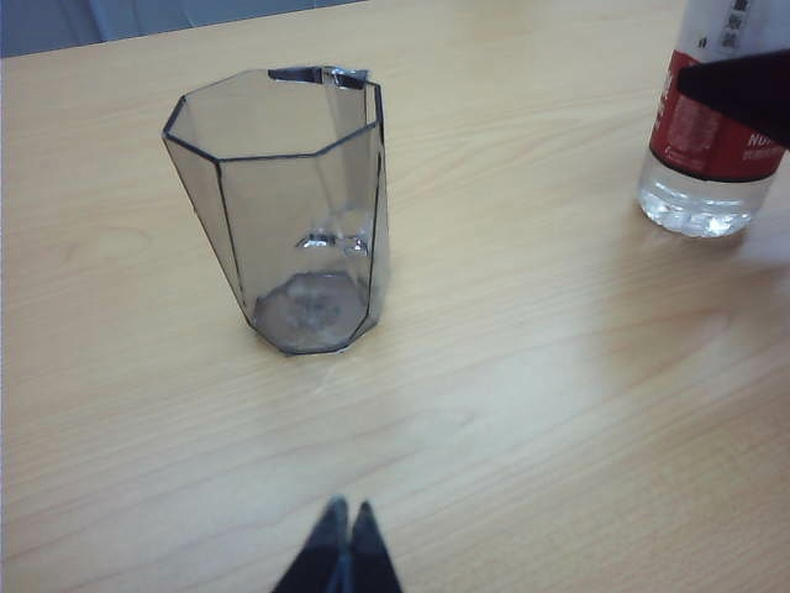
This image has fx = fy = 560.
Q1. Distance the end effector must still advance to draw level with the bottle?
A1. Approx. 21.2 centimeters.

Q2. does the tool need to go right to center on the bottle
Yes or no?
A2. yes

